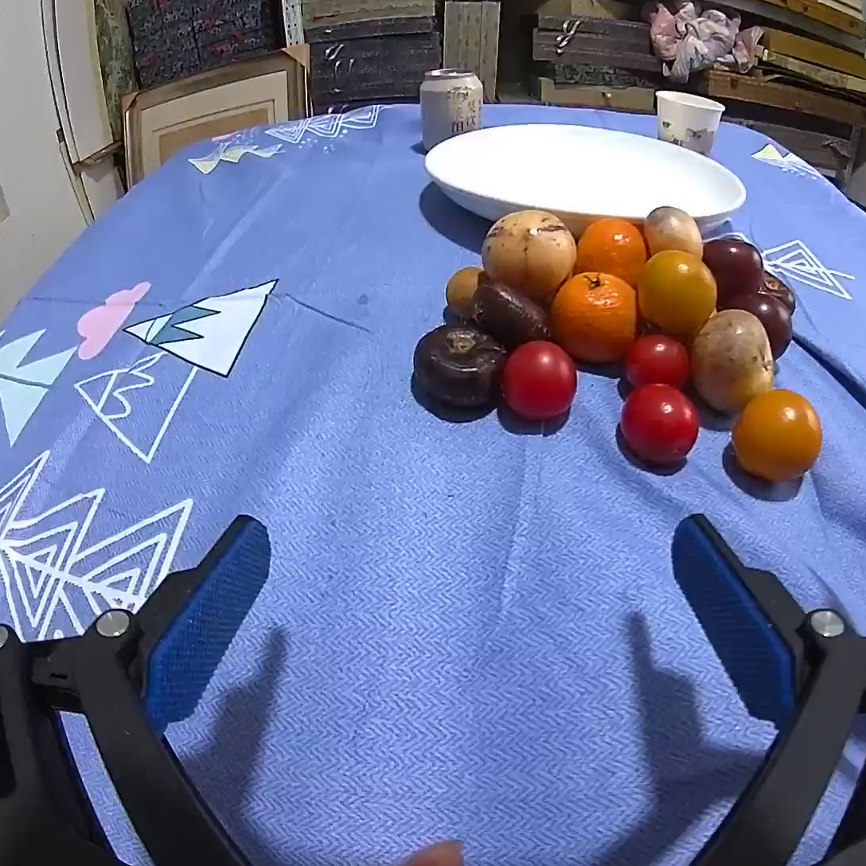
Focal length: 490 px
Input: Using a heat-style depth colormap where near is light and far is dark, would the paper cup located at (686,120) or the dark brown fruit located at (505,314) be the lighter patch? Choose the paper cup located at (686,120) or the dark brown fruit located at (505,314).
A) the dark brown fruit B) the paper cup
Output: A)
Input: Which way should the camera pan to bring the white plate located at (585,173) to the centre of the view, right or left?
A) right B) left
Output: A)
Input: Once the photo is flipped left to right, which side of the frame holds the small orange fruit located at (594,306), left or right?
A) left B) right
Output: A)
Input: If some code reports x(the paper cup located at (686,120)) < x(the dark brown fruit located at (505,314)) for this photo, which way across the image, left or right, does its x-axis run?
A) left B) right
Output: A)
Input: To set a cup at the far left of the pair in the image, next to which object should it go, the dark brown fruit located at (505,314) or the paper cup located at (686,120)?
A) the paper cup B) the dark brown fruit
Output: B)
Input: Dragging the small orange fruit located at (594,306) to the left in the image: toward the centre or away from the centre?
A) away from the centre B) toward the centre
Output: B)
